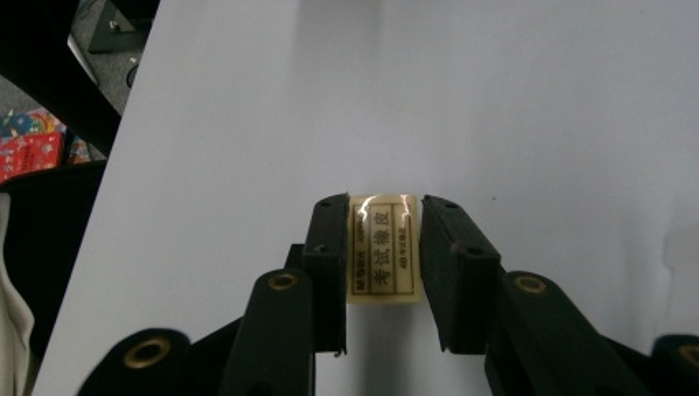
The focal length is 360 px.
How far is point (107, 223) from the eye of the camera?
0.481ft

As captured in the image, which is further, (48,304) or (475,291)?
(48,304)

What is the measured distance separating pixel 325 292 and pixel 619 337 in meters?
0.10

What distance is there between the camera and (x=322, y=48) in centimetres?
16.3

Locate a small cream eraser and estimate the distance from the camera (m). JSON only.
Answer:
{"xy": [383, 248], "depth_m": 0.088}

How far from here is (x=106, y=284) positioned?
13.7 cm

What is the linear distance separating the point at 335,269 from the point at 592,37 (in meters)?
0.15

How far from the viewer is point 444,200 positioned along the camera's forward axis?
0.303 feet

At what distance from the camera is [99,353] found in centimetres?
12.8

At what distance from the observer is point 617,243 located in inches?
4.67

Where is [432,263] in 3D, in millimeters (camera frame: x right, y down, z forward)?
(19, 15, 81)

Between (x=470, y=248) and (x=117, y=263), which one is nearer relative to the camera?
(x=470, y=248)

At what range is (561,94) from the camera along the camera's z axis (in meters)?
0.14

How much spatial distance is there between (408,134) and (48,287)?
0.28 meters

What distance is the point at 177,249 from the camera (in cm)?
13.9

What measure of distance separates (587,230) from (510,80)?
0.07 metres

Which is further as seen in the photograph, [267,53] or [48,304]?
[48,304]

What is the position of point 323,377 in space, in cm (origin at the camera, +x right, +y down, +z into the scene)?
(-0.8, 5.8, 11.6)
